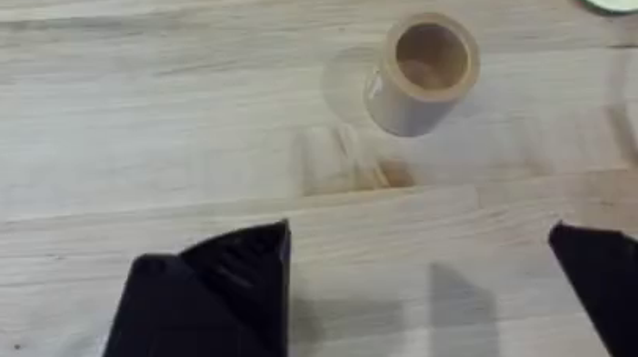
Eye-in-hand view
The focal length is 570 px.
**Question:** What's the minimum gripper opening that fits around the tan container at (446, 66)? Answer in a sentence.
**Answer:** A grasp on the tan container at (446, 66) requires a jaw opening of about 5 centimetres.

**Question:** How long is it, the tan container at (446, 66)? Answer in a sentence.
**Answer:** The estimate for the length of the tan container at (446, 66) is 8 centimetres.

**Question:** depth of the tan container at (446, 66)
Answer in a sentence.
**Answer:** Measured from the camera, the tan container at (446, 66) is 36 centimetres away.

